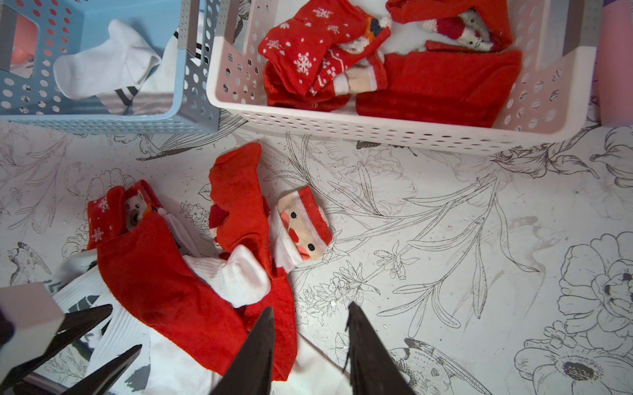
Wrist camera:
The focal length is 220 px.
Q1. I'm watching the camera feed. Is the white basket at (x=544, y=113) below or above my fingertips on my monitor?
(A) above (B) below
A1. A

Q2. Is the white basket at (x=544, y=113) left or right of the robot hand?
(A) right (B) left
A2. A

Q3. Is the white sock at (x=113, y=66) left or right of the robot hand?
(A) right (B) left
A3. B

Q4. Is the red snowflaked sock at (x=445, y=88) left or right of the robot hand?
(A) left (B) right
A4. B

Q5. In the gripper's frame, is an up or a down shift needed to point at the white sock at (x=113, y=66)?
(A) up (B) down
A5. A

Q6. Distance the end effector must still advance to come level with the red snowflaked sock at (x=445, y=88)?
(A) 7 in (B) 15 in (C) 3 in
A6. A

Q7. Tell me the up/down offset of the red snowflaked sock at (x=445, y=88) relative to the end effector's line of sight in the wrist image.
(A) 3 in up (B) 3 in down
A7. A

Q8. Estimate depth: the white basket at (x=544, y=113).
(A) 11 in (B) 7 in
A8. B

